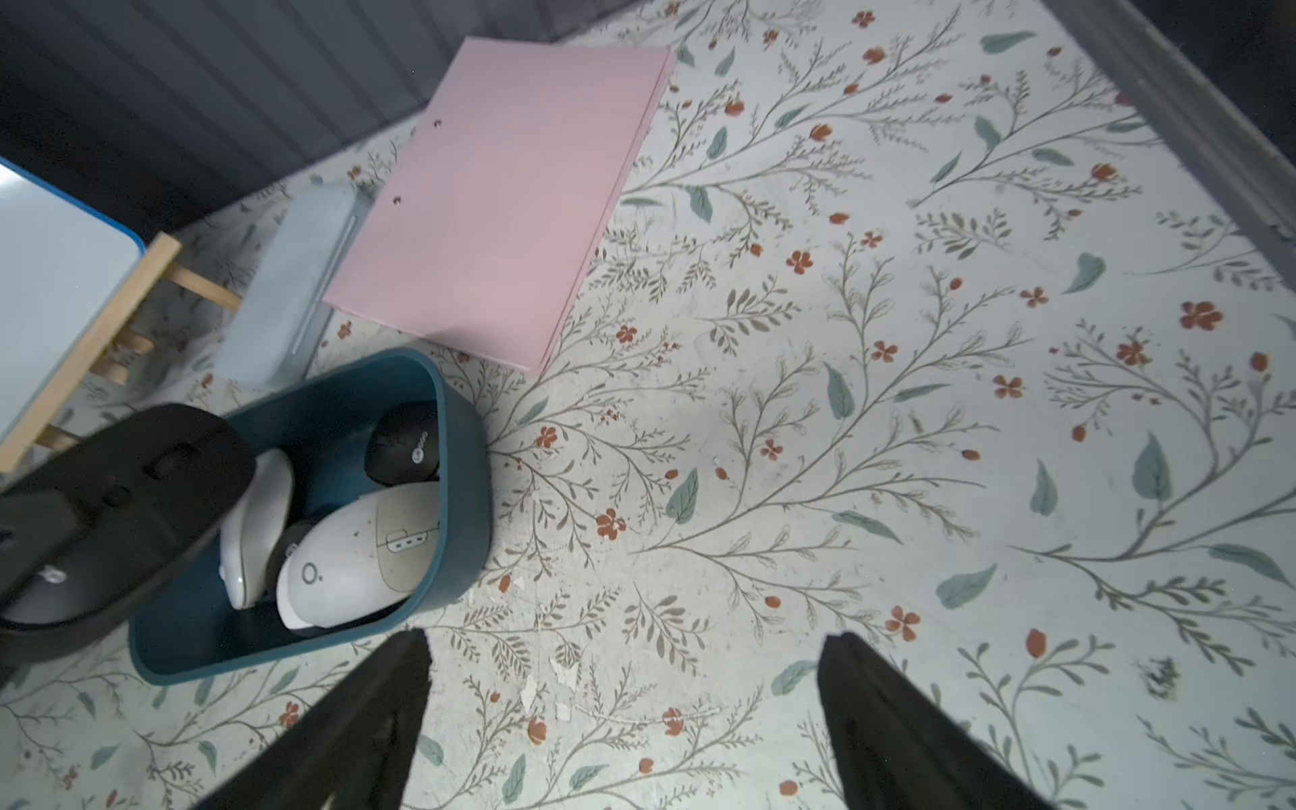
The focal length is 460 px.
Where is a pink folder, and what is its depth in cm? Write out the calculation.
Location: (491, 204)
Edge pixels: (431, 340), (559, 45)
Span in pixels = √((559 − 431)² + (340 − 45)²) = 322 px
True span ≈ 30.7 cm
Distance from the camera = focal length × true span / span in pixels = 460 × 30.7 / 322 = 43.9 cm
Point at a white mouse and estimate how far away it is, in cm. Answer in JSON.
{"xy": [358, 560], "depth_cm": 26.0}
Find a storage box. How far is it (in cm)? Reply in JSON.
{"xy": [462, 491], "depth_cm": 27.5}
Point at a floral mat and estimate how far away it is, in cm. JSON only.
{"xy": [911, 421], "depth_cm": 25.9}
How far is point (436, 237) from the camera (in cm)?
41.1
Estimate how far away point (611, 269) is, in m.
0.359
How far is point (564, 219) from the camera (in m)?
0.385
